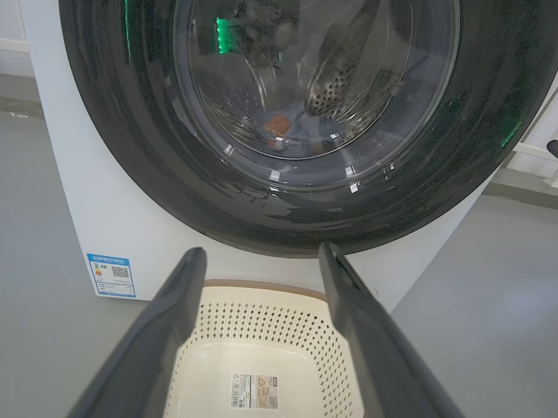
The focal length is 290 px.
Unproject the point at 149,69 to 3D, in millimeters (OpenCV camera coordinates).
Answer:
(-132, -142, 279)

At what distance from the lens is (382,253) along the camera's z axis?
0.47 m

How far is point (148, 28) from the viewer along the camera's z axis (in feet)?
0.85

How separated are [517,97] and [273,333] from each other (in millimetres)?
485

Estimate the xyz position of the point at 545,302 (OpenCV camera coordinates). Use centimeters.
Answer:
(73.7, 25.9, 78.2)

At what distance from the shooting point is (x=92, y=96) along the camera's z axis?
269 millimetres

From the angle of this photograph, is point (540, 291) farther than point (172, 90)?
Yes

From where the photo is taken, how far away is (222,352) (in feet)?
1.64

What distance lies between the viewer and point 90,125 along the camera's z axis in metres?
0.32

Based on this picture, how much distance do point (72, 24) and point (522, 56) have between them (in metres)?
0.42

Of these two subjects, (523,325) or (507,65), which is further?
(523,325)

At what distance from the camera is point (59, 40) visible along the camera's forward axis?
0.27 metres

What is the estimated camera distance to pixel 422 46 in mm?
295

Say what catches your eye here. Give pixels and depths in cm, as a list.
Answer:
- washing machine (74, 203): 38.4 cm

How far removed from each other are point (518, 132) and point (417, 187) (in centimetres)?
11.8

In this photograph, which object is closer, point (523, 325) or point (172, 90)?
point (172, 90)

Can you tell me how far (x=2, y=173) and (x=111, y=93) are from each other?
707 mm

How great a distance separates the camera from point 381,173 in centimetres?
37.0
